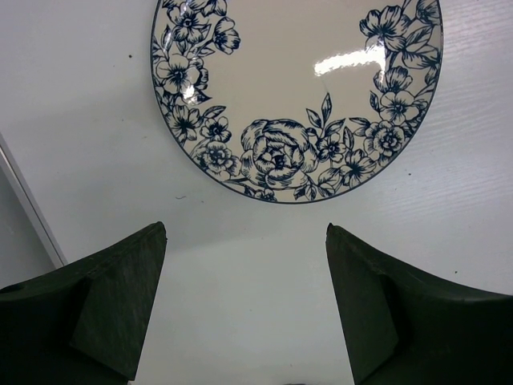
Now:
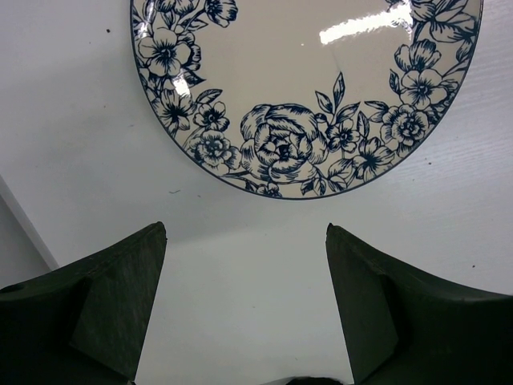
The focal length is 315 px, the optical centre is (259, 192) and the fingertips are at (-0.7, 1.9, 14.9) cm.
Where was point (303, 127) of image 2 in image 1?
[296, 140]
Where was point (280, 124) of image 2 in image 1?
[276, 137]
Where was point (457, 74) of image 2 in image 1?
[426, 95]
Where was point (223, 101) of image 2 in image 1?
[227, 116]
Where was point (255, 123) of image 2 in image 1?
[253, 135]
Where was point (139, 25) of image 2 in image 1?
[157, 51]
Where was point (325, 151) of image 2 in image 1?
[316, 161]
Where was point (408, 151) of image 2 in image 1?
[388, 161]
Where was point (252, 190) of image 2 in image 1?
[251, 195]
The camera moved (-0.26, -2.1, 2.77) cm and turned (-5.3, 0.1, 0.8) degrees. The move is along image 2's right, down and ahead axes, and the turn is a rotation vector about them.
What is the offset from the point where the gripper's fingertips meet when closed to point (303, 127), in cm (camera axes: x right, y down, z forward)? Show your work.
In image 1: (296, 140)
Lens distortion: small
Without the rotation = (296, 140) rotated by (5.3, -0.1, -0.8) degrees = (295, 109)
Parallax in y = 109 - 127 = -18 px
Pixels from centre = 109 - 192 = -83 px
Depth = (focal length * move down - pixels from centre * move ahead) / parallax = (315 * (-2.1) - (-83) * 2.77) / (-18) = (-661.5 - (-229.91)) / (-18) = -431.59 / (-18) = 24.0 cm
Right of the camera = (x - centre x) * depth / focal length = (303 - 259) * 24.0 / 315 = 3.4 cm
Down from the camera = (y - centre y) * depth / focal length = (127 - 192) * 24.0 / 315 = -5.0 cm
Offset = (right, down, depth) - fingertips = (3.4, -5.0, 24.0) - (-0.7, 1.9, 14.9) = (4.1, -6.9, 9.1) cm
Is that point where the fingertips would close? no
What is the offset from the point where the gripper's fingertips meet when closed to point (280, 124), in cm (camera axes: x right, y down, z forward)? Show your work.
In image 1: (276, 137)
Lens distortion: small
Without the rotation = (276, 137) rotated by (5.3, -0.1, -0.8) degrees = (275, 106)
Parallax in y = 106 - 124 = -18 px
Pixels from centre = 106 - 192 = -86 px
Depth = (focal length * move down - pixels from centre * move ahead) / parallax = (315 * (-2.1) - (-86) * 2.77) / (-18) = (-661.5 - (-238.22)) / (-18) = -423.28 / (-18) = 23.5 cm
Right of the camera = (x - centre x) * depth / focal length = (280 - 259) * 23.5 / 315 = 1.6 cm
Down from the camera = (y - centre y) * depth / focal length = (124 - 192) * 23.5 / 315 = -5.1 cm
Offset = (right, down, depth) - fingertips = (1.6, -5.1, 23.5) - (-0.7, 1.9, 14.9) = (2.3, -7.0, 8.6) cm
Is that point where the fingertips would close? no
